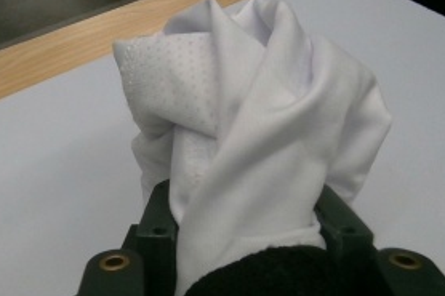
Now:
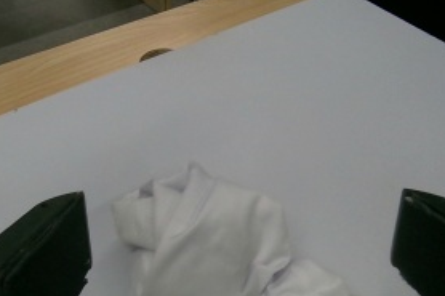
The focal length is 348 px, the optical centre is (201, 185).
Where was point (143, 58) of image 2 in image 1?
hidden
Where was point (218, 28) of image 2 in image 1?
hidden
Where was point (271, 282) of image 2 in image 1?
hidden
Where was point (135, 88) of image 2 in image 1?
[116, 77]
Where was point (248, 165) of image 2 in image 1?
hidden
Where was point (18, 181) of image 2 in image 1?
out of view
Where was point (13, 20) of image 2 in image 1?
[5, 17]
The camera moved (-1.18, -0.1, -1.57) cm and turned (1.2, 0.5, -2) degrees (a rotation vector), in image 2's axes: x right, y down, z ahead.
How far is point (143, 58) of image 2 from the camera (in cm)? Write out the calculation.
In image 1: hidden, so can't triangulate
Depth ≈ 35.3 cm
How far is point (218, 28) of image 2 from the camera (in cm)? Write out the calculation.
In image 1: hidden, so can't triangulate
Depth ≈ 39.4 cm
